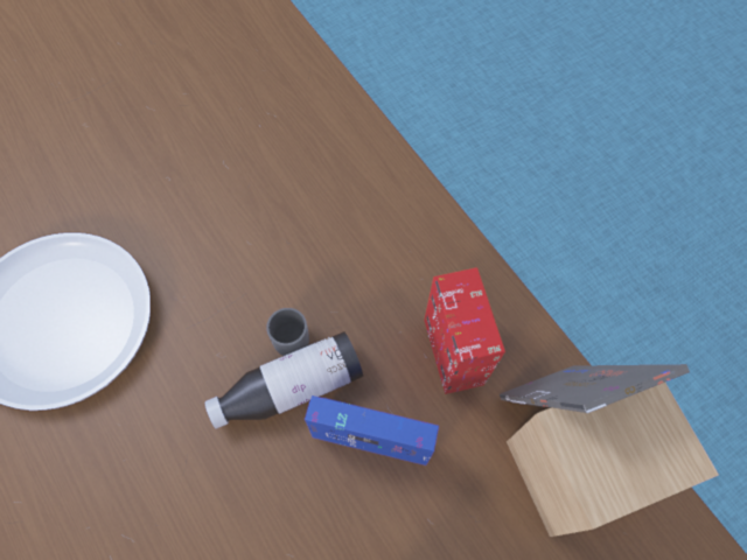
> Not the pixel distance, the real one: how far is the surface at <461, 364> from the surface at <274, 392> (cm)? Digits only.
19.2
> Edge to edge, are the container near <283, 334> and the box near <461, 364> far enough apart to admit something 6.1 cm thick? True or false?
true
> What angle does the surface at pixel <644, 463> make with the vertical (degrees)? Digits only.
90
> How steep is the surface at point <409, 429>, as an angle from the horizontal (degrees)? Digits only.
0
